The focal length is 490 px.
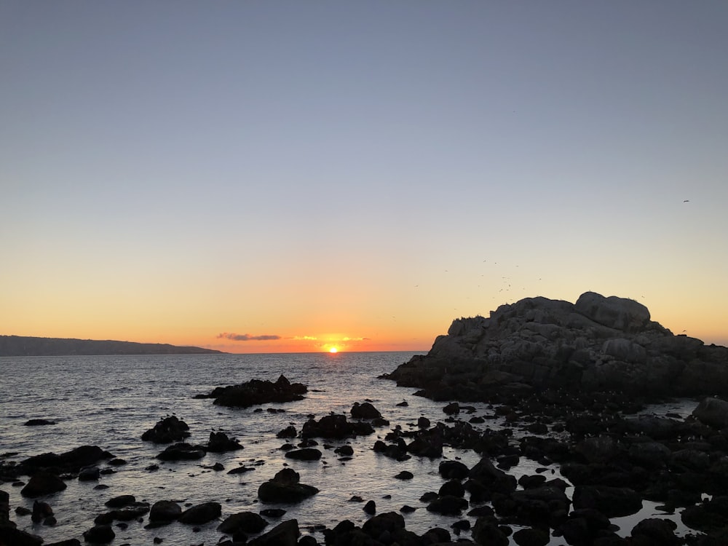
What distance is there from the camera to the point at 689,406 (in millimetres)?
55031

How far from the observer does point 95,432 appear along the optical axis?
44.1 m

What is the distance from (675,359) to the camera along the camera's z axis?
2542 inches

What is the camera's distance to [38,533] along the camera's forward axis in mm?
19781

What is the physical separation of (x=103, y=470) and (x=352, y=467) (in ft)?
49.8

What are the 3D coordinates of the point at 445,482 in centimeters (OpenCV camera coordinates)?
(448, 1155, 2709)

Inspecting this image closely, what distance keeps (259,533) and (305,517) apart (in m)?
2.52

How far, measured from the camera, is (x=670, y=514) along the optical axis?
21.1m

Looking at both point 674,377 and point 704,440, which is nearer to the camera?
point 704,440

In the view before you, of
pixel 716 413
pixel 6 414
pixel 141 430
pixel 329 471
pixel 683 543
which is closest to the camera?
pixel 683 543

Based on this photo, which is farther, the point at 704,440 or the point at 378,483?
the point at 704,440

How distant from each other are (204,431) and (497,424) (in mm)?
27014

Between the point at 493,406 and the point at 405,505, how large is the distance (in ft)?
128

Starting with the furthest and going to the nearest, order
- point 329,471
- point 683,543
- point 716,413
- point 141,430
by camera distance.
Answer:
point 141,430 > point 716,413 > point 329,471 > point 683,543

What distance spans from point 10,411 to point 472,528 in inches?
2413

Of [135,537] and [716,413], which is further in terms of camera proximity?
[716,413]

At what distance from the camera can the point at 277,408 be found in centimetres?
6356

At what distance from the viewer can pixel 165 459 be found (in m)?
33.0

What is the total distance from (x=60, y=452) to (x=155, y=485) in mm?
13432

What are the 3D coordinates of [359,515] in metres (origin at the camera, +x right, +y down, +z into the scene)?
(-0.18, 10.82, 21.95)

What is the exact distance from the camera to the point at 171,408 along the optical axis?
61.4 m

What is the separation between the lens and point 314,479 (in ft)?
92.3

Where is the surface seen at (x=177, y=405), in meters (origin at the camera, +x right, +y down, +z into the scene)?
(-24.73, 17.57, 65.31)
